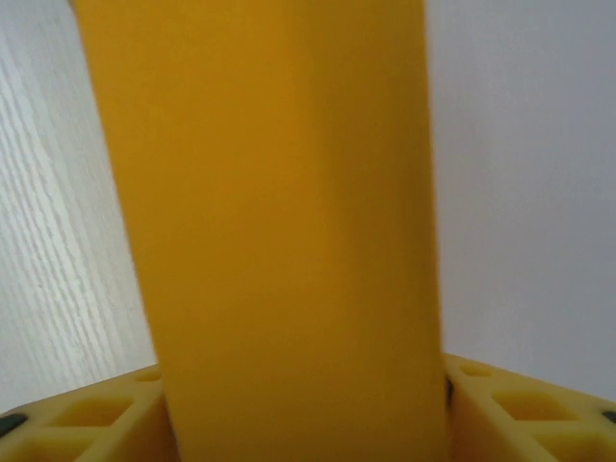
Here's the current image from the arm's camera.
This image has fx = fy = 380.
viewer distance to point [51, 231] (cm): 13.6
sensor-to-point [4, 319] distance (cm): 13.9
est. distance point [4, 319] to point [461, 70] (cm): 20.2
